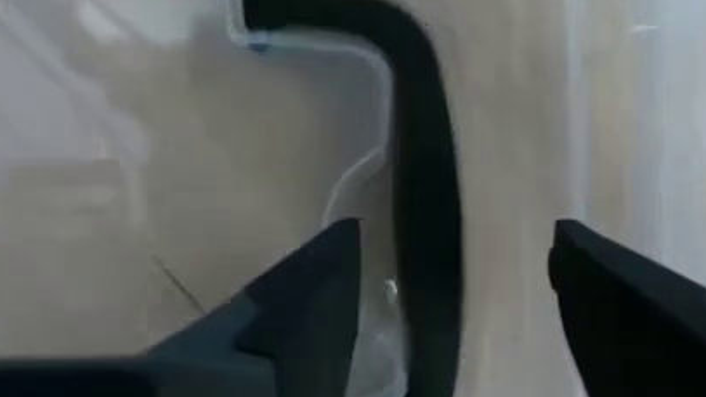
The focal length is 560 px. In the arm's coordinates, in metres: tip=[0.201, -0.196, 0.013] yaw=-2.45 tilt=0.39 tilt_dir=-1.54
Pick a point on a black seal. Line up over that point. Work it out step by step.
Black seal: at (424, 181)
Going straight down, the gripper lands at: (429, 221)
Gap right in the picture: about -0.001 m
Gap up in the picture: about 0.010 m
Picture right, in the arm's axes = (cos(yaw), sin(yaw)) = (cos(-2.45), sin(-2.45)) = (-0.770, -0.638)
Picture up, in the arm's axes = (-sin(yaw), cos(yaw)) = (0.638, -0.770)
Move = gap right * picture right + gap up * picture up = -0.001 * (-0.770, -0.638) + 0.010 * (0.638, -0.770) = (0.007, -0.007) m
Goal = tip + move = (0.201, -0.196) + (0.007, -0.007) = (0.208, -0.203) m
Distance to move = sqrt(0.007^2 + (-0.007)^2) = 0.010 m
Lined up before moving (within 0.02 m)? 0.010 < 0.02, so yes
